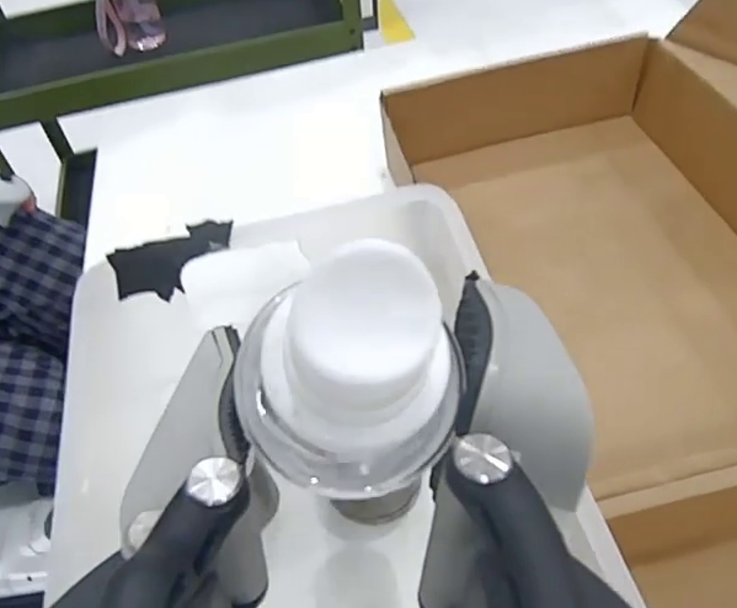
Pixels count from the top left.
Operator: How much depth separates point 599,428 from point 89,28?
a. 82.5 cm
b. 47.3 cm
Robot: a
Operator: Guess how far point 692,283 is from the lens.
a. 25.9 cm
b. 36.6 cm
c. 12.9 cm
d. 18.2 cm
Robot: b
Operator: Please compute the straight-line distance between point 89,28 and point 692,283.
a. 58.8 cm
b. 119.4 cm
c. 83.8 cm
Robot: b
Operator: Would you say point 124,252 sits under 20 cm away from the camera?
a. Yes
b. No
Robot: b
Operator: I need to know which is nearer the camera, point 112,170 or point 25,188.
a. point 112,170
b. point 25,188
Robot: a
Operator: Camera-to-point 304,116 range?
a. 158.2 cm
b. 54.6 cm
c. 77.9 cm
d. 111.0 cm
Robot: b
